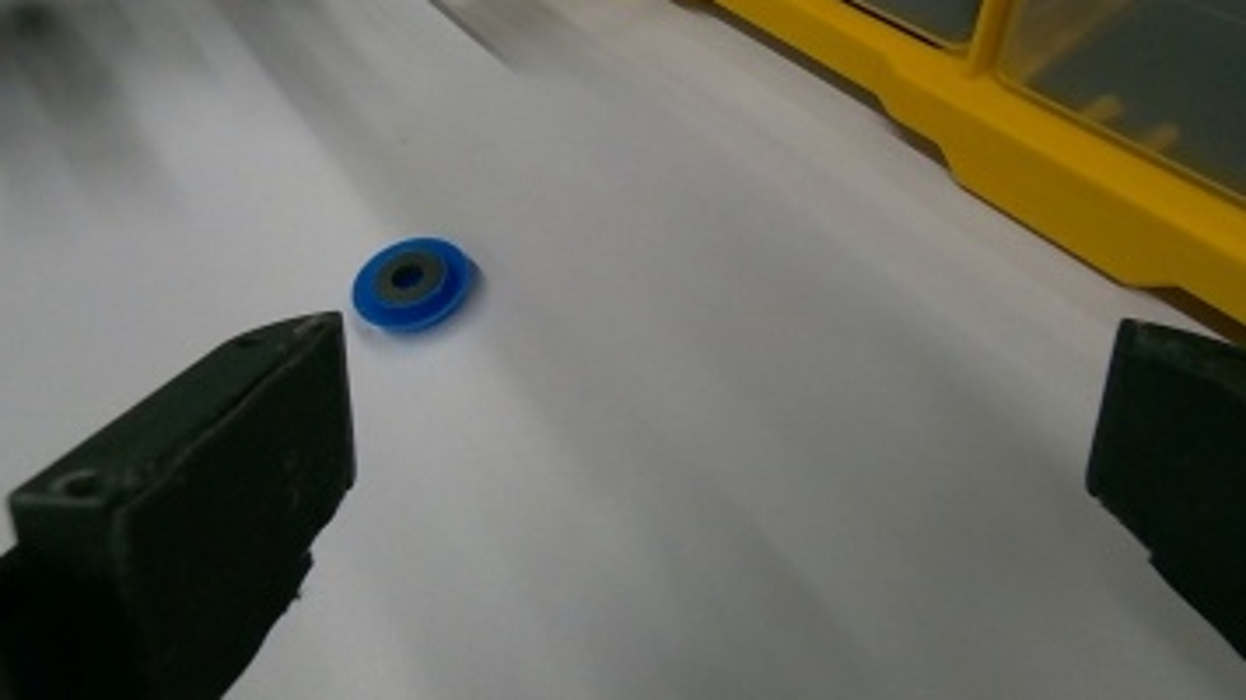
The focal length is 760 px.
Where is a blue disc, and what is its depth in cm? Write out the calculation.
Pixel: (414, 281)
Opposite edges: (355, 285), (470, 285)
Apparent size = 470 - 355 = 115 px
True size ≈ 3.0 cm
Distance = focal length × true size / apparent size = 760 × 3.0 / 115 = 19.8 cm
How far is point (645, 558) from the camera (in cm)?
14.8
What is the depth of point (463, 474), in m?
0.163
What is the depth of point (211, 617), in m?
0.062
